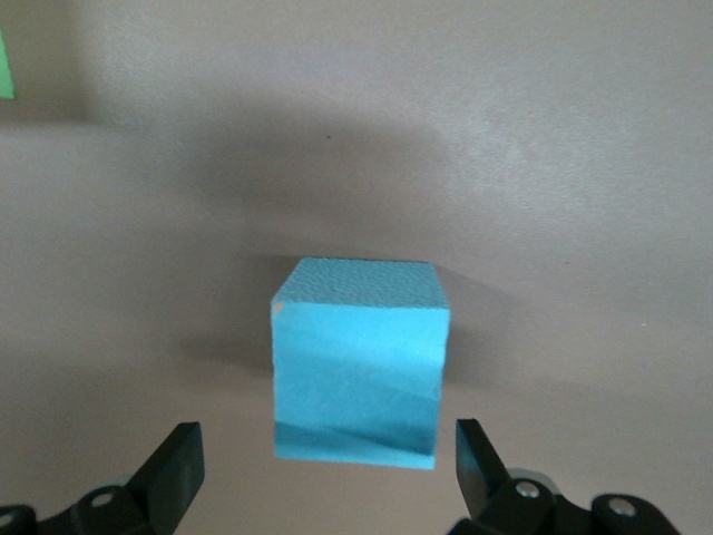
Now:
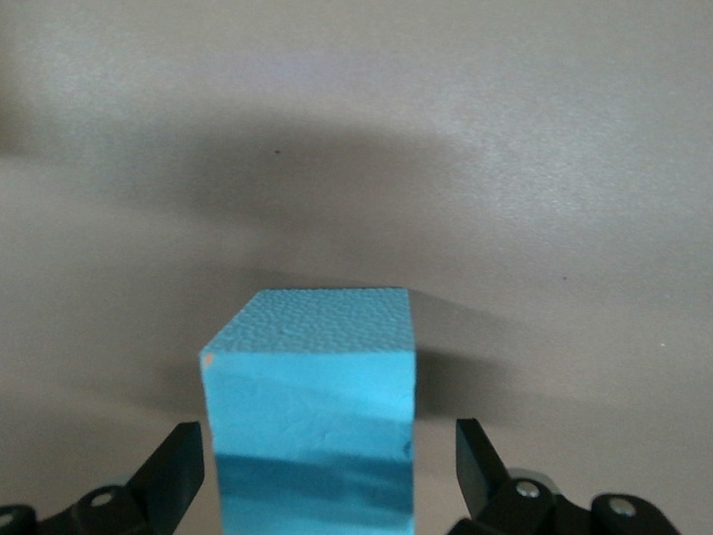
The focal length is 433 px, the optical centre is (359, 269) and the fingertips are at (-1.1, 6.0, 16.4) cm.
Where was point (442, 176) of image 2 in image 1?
[470, 168]
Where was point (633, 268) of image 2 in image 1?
[625, 257]
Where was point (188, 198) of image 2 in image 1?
[245, 173]
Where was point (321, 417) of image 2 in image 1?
[366, 360]
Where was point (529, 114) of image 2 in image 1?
[549, 120]
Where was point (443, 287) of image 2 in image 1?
[462, 264]
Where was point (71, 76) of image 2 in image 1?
[150, 56]
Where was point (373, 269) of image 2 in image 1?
[402, 246]
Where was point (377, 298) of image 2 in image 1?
[408, 269]
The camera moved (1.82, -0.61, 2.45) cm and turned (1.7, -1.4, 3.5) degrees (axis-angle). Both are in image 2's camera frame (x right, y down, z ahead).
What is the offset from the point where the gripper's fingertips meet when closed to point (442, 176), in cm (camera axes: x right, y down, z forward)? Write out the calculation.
In image 1: (470, 168)
Lens distortion: small
With the camera's turn undone = (470, 168) rotated by (-1.7, 1.4, -3.5) degrees = (475, 174)
Parallax in x = 475 - 442 = 33 px
Pixels from centre = 475 - 359 = 116 px
Depth = (focal length * move right - pixels from centre * move ahead) / parallax = (433 * 1.82 - 116 * 2.45) / 33 = (788.06 - 284.2) / 33 = 503.86 / 33 = 15.3 cm
Right of the camera = (x - centre x) * depth / focal length = (442 - 359) * 15.3 / 433 = 2.9 cm
Down from the camera = (y - centre y) * depth / focal length = (176 - 269) * 15.3 / 433 = -3.3 cm
From the fingertips = (right, down, depth) - fingertips = (2.9, -3.3, 15.3) - (-1.1, 6.0, 16.4) = (4.0, -9.3, -1.1) cm
Would closing now pinch that exact spot? no
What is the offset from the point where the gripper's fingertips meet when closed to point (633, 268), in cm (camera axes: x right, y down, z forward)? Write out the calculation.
In image 1: (625, 257)
Lens distortion: small
With the camera's turn undone = (625, 257) rotated by (-1.7, 1.4, -3.5) degrees = (639, 253)
Parallax in y = 253 - 268 = -15 px
Pixels from centre = 253 - 269 = -16 px
Depth = (focal length * move down - pixels from centre * move ahead) / parallax = (433 * (-0.61) - (-16) * 2.45) / (-15) = (-264.13 - (-39.2)) / (-15) = -224.93 / (-15) = 15.0 cm
Right of the camera = (x - centre x) * depth / focal length = (633 - 359) * 15.0 / 433 = 9.5 cm
Down from the camera = (y - centre y) * depth / focal length = (268 - 269) * 15.0 / 433 = 0.0 cm
From the fingertips = (right, down, depth) - fingertips = (9.5, 0.0, 15.0) - (-1.1, 6.0, 16.4) = (10.6, -6.0, -1.4) cm
Would closing now pinch that exact spot? no
